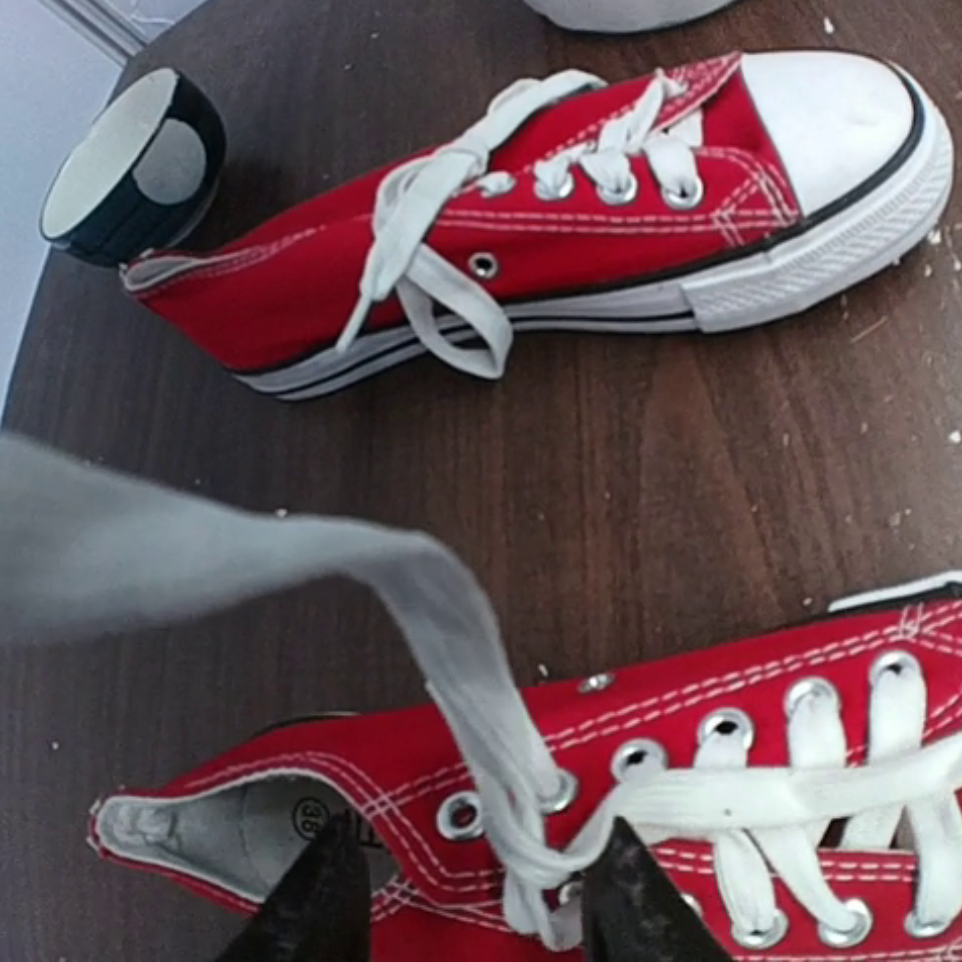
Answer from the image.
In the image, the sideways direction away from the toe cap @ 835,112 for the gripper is left.
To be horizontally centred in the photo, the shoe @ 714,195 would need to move left.
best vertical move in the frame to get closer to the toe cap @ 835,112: up
